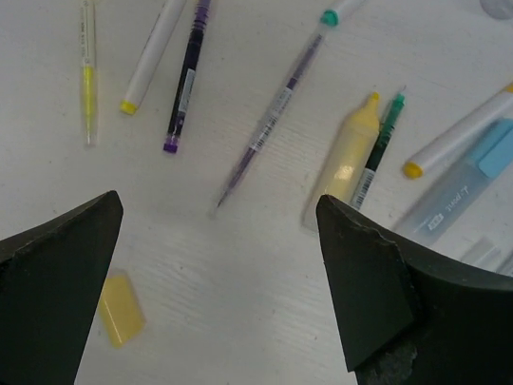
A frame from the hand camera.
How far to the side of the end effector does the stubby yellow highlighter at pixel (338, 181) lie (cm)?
Right 7.6cm
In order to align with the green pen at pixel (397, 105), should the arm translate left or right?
Right
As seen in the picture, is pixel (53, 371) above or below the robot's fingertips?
Below
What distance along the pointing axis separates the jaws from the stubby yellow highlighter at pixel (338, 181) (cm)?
~6.7cm
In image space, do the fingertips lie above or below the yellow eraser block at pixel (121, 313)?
Above
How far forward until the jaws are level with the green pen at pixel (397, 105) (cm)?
~11.2cm
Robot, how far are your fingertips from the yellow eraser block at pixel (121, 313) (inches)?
~5.5in
